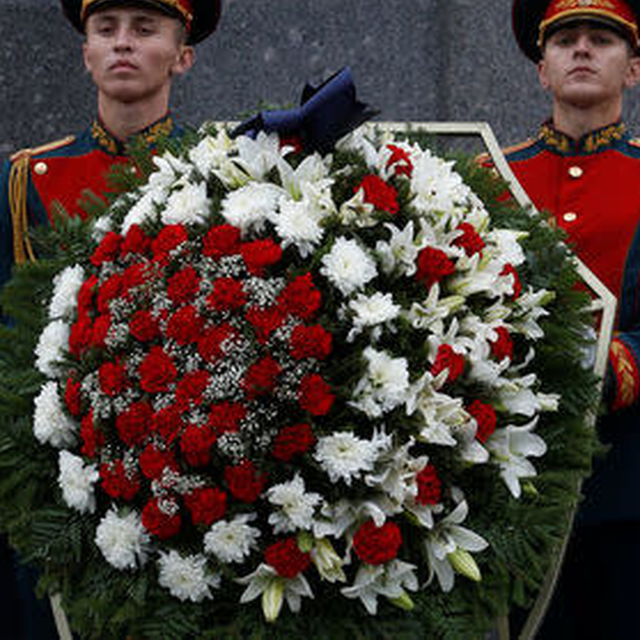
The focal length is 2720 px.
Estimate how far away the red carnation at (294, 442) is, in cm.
441.4
